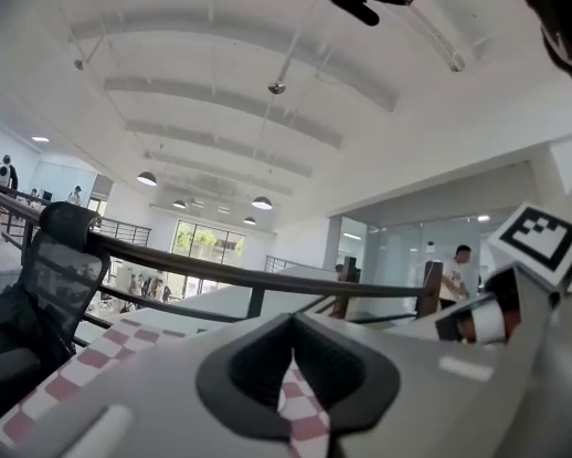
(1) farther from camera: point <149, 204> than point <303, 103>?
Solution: yes
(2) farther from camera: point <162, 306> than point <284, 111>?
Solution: no
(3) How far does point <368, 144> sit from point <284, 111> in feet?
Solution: 5.4
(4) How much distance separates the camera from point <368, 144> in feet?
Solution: 8.2
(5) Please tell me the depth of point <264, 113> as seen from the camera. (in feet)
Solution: 9.2
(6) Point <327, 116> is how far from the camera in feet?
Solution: 8.9
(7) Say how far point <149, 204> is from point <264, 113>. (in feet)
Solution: 16.7
